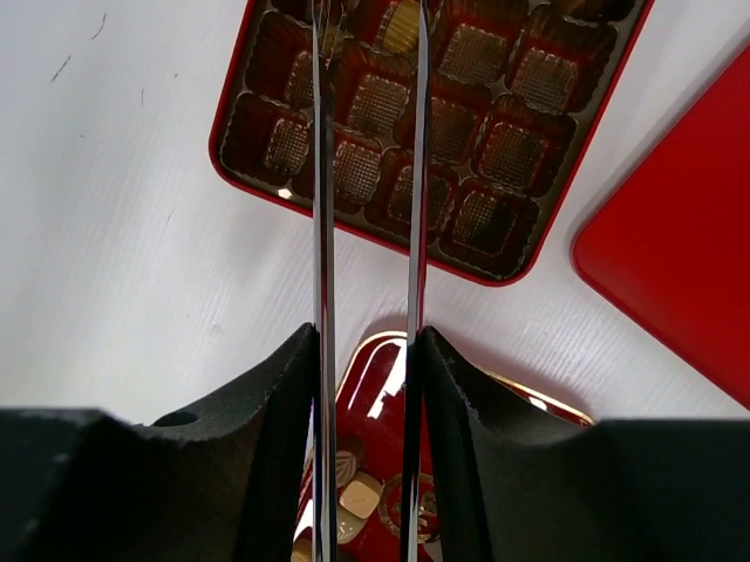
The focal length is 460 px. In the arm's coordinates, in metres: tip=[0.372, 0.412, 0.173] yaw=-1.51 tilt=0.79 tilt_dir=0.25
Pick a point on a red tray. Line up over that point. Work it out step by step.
Red tray: at (665, 251)
Spot straight below the gripper: (415, 284)
Offset right in the image: about 0.146 m
Offset up in the image: about 0.023 m
Image right, in the arm's axes = (cos(yaw), sin(yaw)) = (cos(-1.51), sin(-1.51)) = (0.061, -0.998)
Image up, in the arm's axes = (-sin(yaw), cos(yaw)) = (0.998, 0.061)
Move = offset right * image right + offset up * image up = 0.146 * (0.061, -0.998) + 0.023 * (0.998, 0.061) = (0.032, -0.144) m
Target = tip + move = (0.372, 0.412) + (0.032, -0.144) = (0.404, 0.268) m
Distance to move = sqrt(0.032^2 + (-0.144)^2) = 0.148 m
Lined up to begin with (within 0.02 m)? 0.148 >= 0.02, so no
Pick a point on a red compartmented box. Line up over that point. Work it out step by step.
Red compartmented box: at (527, 69)
Spot straight below the gripper: (415, 284)
Offset right in the image: about 0.064 m
Offset up in the image: about 0.124 m
Image right, in the arm's axes = (cos(yaw), sin(yaw)) = (cos(-1.51), sin(-1.51)) = (0.061, -0.998)
Image up, in the arm's axes = (-sin(yaw), cos(yaw)) = (0.998, 0.061)
Move = offset right * image right + offset up * image up = 0.064 * (0.061, -0.998) + 0.124 * (0.998, 0.061) = (0.128, -0.056) m
Target = tip + move = (0.372, 0.412) + (0.128, -0.056) = (0.500, 0.356) m
Distance to move = sqrt(0.128^2 + (-0.056)^2) = 0.140 m
Lined up to begin with (within 0.02 m)? 0.140 >= 0.02, so no
